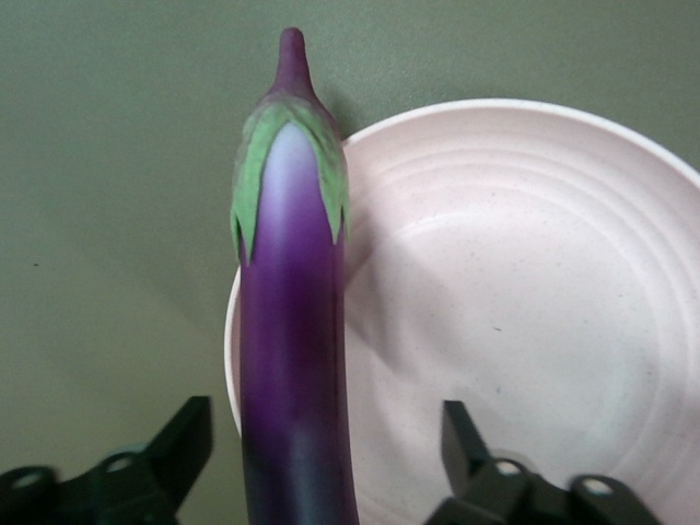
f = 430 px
[request] depth from camera for pixel (173, 452)
(in centimeters) Round it.
[reply] 12 centimeters or so.
[request] Of pixel (58, 371) and pixel (288, 382), which has the smaller depth?
[reply] It looks like pixel (288, 382) is nearer.
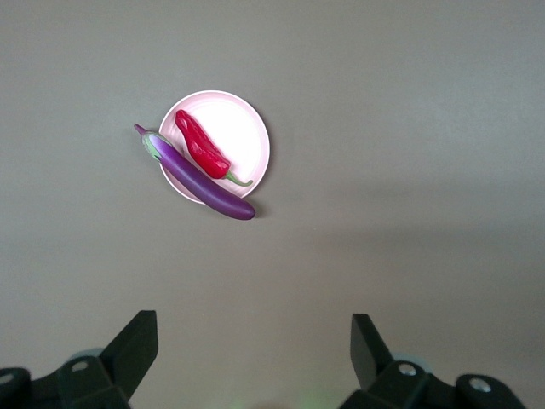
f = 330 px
[request] depth from camera for pixel (513, 281)
(in centimeters) Round it.
[reply] 63 centimeters or so.
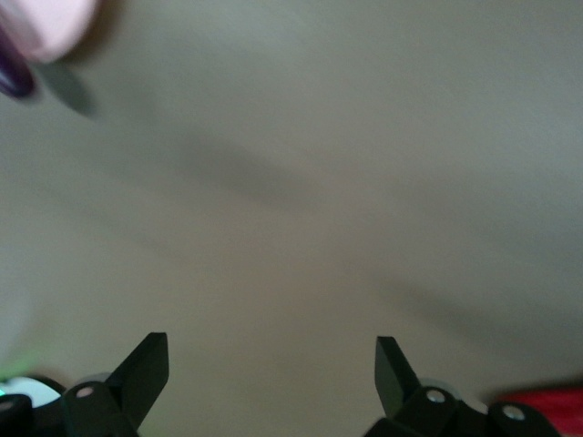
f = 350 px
[request] depth from camera for pixel (341, 25)
(in centimeters) Round it.
[reply] 28 centimeters or so.
